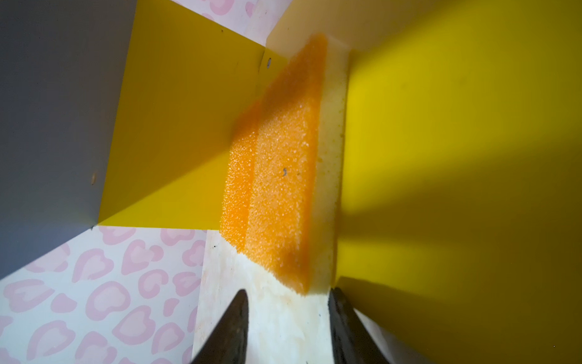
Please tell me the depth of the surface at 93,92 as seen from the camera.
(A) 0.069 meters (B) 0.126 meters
(B) 0.126 meters
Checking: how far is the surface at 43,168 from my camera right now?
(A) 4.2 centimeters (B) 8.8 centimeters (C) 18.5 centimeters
(B) 8.8 centimeters
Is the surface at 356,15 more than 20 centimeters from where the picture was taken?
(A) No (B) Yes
(A) No
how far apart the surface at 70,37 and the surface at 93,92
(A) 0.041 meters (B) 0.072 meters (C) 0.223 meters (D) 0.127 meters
(A) 0.041 meters
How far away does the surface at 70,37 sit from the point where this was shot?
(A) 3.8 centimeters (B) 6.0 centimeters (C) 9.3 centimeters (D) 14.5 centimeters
(C) 9.3 centimeters
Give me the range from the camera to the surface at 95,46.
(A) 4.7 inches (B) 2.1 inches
(A) 4.7 inches
